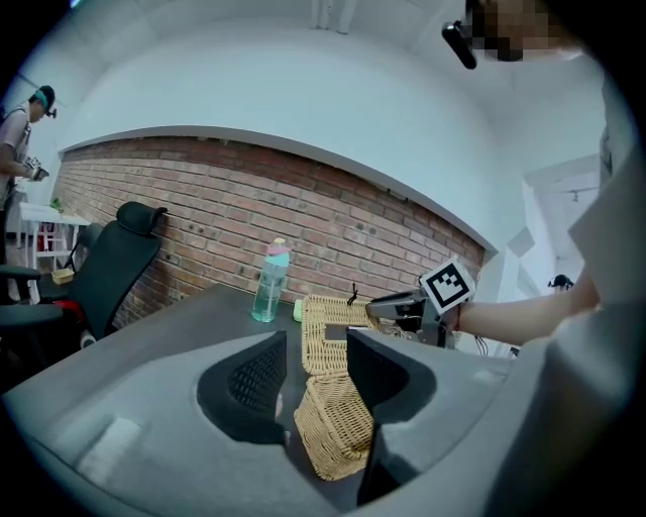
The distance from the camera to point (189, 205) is 0.595 metres.
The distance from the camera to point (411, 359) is 0.061 metres.
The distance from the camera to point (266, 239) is 0.665 metres.
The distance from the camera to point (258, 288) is 0.463 metres.
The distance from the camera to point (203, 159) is 0.590 metres.
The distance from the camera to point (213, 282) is 0.632 metres.
